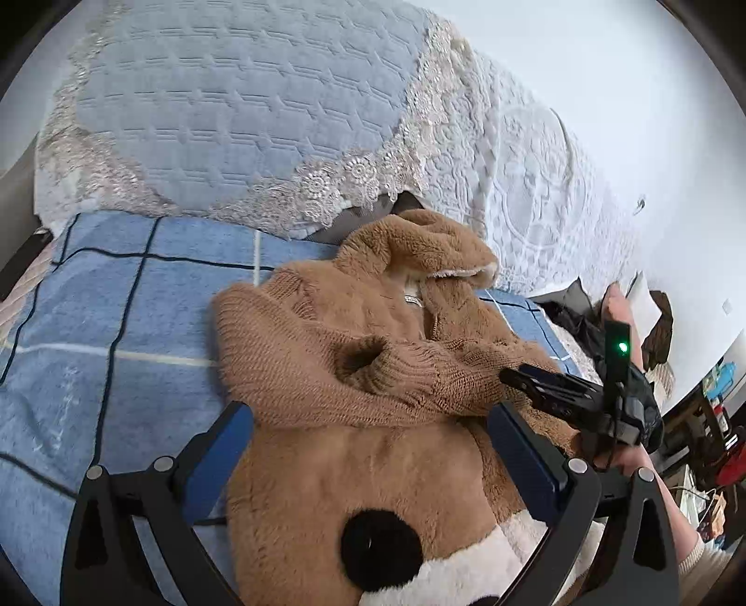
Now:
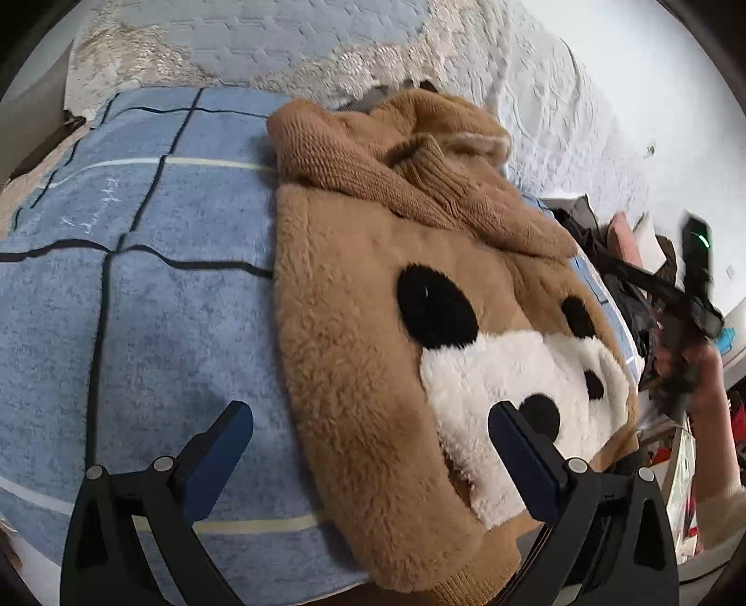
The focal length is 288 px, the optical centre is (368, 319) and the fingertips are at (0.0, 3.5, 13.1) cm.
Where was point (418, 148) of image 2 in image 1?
[376, 354]
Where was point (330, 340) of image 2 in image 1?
out of view
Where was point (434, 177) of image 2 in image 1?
[397, 382]
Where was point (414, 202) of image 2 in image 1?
[374, 414]
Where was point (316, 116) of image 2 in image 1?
[259, 318]
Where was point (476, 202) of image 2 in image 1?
[449, 394]
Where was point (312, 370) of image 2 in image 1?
out of view
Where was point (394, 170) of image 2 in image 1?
[350, 384]
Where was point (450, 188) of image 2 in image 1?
[417, 389]
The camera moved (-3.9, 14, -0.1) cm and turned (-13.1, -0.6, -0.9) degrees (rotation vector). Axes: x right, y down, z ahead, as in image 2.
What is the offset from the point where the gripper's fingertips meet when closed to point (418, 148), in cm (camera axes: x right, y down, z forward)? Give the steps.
Same point in image 1: (376, 354)
Lens distortion: too large to triangulate
Estimated depth ≈ 24.2 cm
Right of the camera ≈ 4.9 cm
Down from the camera ≈ -16.6 cm
Offset = (right, down, depth) - fingertips = (4.9, -16.6, 24.2) - (0.0, 3.5, 13.1) = (4.9, -20.1, 11.1) cm
Between the fingers? no
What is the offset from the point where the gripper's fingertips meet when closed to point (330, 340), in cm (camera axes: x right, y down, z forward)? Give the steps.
Same point in image 1: out of view, so can't triangulate
Estimated depth ≈ 14.4 cm
Right of the camera = (x - centre x) * depth / focal length = (330 - 368) * 14.4 / 288 = -1.9 cm
Down from the camera = (y - centre y) * depth / focal length = (340 - 319) * 14.4 / 288 = 1.1 cm
Offset = (right, down, depth) - fingertips = (-1.9, 1.1, 14.4) - (0.0, 3.5, 13.1) = (-1.9, -2.4, 1.3) cm
Between the fingers? no
